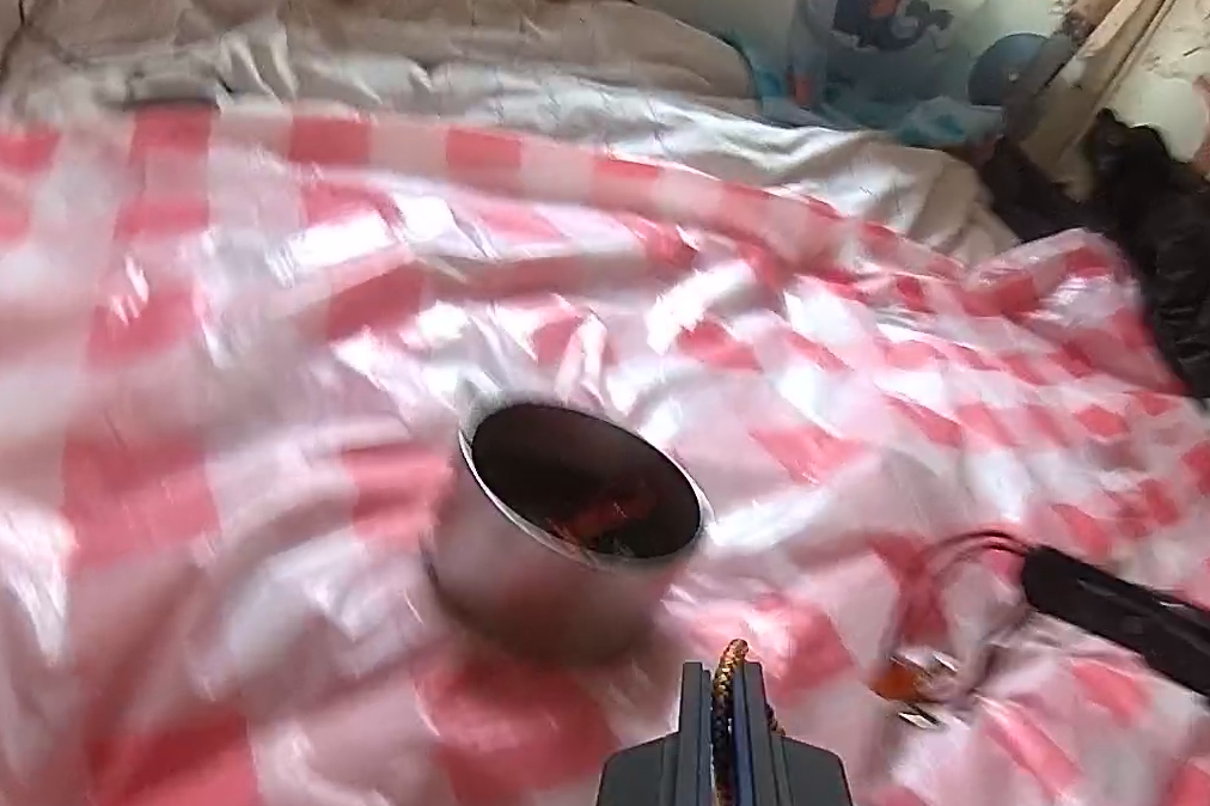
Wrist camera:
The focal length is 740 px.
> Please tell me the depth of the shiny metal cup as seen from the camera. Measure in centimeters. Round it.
29 centimetres.
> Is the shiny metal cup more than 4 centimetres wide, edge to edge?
Yes.
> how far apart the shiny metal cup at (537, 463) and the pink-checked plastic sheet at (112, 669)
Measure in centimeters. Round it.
18 centimetres.
